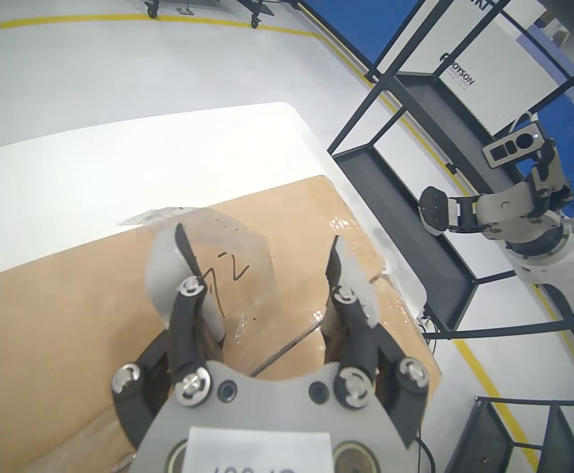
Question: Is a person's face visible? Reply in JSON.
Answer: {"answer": "no"}

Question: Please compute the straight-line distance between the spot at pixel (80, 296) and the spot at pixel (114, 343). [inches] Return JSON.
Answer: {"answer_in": 1.3}

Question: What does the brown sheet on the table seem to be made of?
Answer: It looks like it is made of cardboard.

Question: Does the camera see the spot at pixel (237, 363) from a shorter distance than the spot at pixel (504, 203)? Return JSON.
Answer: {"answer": true}

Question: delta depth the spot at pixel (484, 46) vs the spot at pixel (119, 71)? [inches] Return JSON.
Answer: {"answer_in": 17.5}

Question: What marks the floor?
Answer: Yellow lines run along the pale floor.

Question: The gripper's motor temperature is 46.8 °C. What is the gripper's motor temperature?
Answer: 46.8 °C

